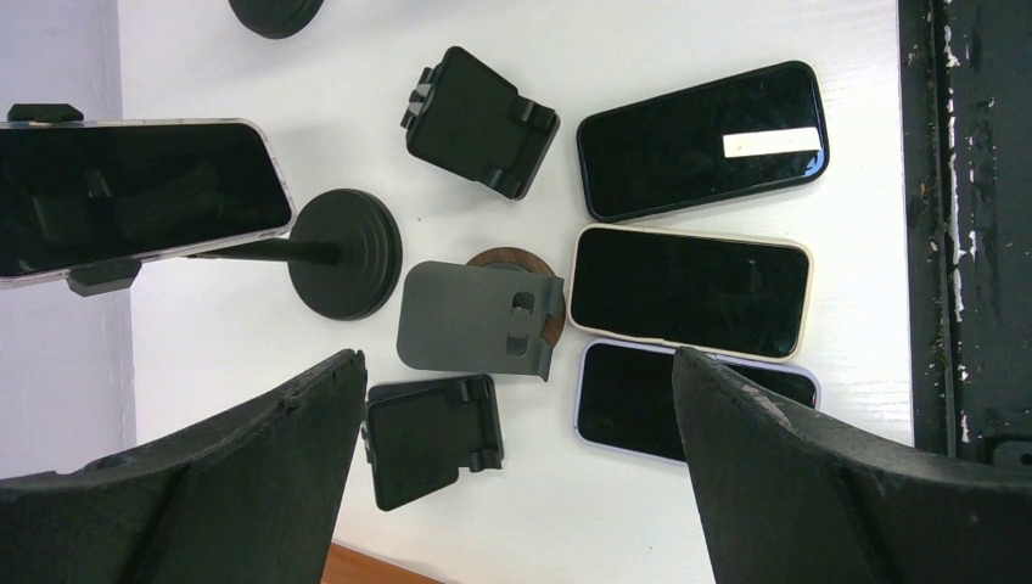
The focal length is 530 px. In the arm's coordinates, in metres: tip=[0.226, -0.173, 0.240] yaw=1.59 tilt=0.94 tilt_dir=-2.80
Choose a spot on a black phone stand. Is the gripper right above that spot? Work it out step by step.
Black phone stand: at (342, 248)
Spot straight below the gripper: (653, 318)
Error right in the picture ≈ -0.251 m
Error up in the picture ≈ 0.054 m
Picture right, in the arm's axes = (cos(yaw), sin(yaw)) = (cos(1.59), sin(1.59)) = (-0.019, 1.000)
Picture up, in the arm's axes = (-sin(yaw), cos(yaw)) = (-1.000, -0.019)
Move = error right × picture right + error up × picture up = -0.251 × (-0.019, 1.000) + 0.054 × (-1.000, -0.019) = (-0.049, -0.252) m
New position = tip + move = (0.226, -0.173) + (-0.049, -0.252) = (0.177, -0.425) m
Length of the move = √((-0.049)² + (-0.252)²) = 0.257 m
Lined up (within 0.02 m)? 0.257 ≥ 0.02, so no
